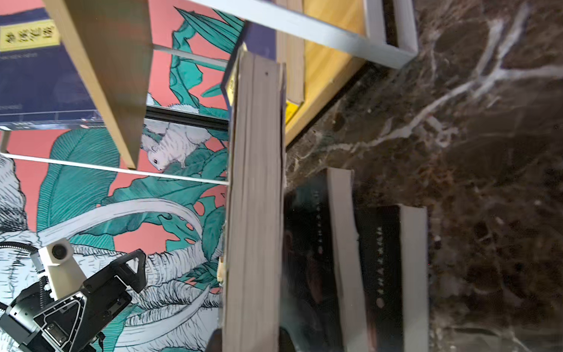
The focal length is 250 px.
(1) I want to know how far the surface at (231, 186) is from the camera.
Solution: 7.5 cm, roughly.
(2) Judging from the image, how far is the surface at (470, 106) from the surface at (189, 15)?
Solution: Roughly 57.4 cm in a straight line.
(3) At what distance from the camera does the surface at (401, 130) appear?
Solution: 17.4 cm, roughly.
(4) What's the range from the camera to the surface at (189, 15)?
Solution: About 54.0 cm from the camera.
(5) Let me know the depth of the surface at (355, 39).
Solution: About 15.2 cm.
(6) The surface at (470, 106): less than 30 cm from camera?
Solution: yes
